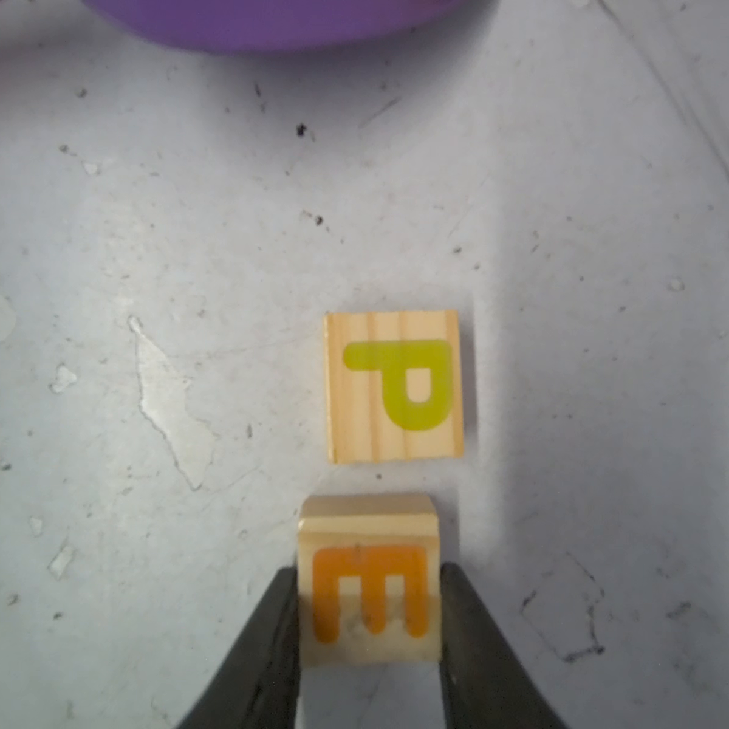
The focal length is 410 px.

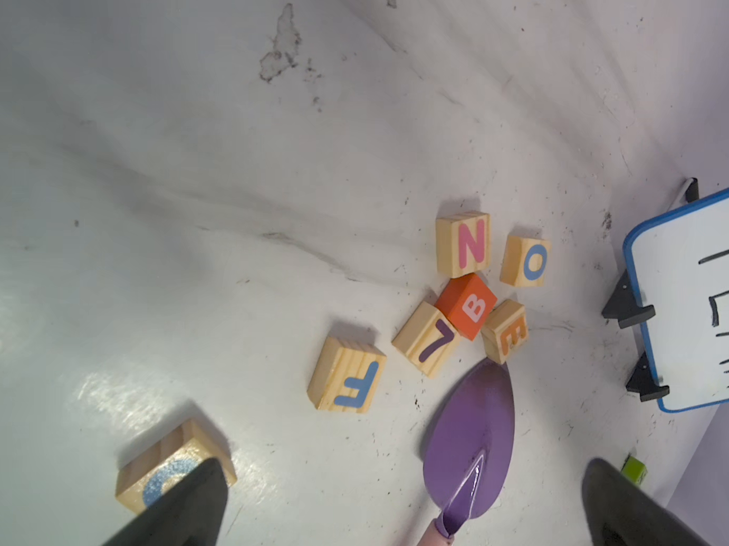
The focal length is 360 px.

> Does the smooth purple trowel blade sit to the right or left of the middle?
Right.
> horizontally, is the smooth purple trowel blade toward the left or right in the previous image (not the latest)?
Left.
